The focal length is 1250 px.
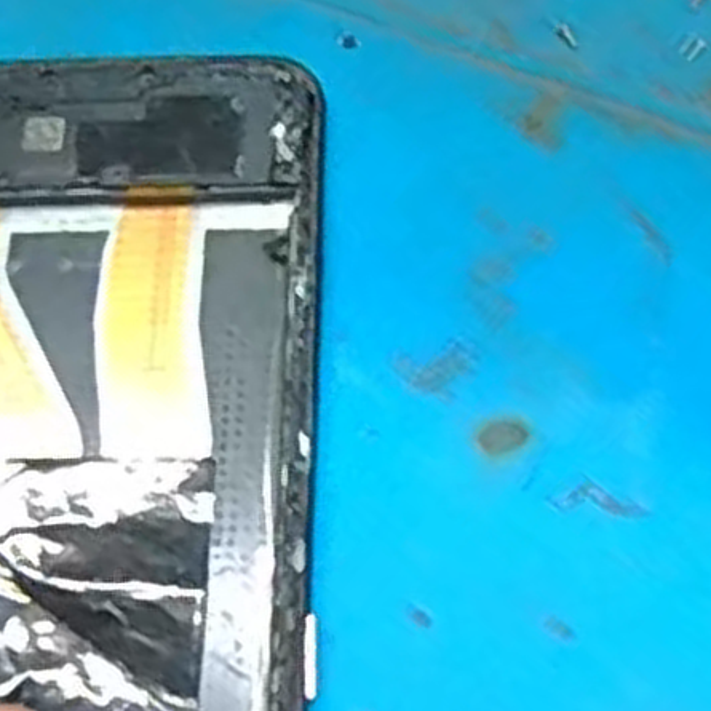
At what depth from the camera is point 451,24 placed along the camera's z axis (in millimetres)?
209

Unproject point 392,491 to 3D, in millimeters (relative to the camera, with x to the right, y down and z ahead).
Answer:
(5, 19, 175)

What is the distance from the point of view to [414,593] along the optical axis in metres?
0.170

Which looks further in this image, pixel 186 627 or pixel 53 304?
pixel 53 304

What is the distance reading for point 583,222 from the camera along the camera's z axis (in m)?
0.192

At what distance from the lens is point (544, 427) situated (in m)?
0.180

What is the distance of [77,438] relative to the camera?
18.3cm

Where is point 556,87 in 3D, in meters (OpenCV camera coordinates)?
(0.033, -0.044, 0.202)

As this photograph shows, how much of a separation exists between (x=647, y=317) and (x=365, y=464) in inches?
1.90

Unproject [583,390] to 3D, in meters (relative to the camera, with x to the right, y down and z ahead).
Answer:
(0.034, 0.005, 0.182)

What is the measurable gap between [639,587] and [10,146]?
116 mm

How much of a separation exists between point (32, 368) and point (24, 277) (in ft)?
0.051

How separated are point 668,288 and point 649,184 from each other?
0.018m

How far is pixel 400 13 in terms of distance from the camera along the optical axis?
0.695ft

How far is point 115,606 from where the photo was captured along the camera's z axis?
17.2cm

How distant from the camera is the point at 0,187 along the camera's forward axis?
0.195 metres

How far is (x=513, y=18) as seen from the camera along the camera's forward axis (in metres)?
0.209

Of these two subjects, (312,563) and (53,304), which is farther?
(53,304)

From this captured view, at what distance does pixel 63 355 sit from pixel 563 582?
0.080 meters
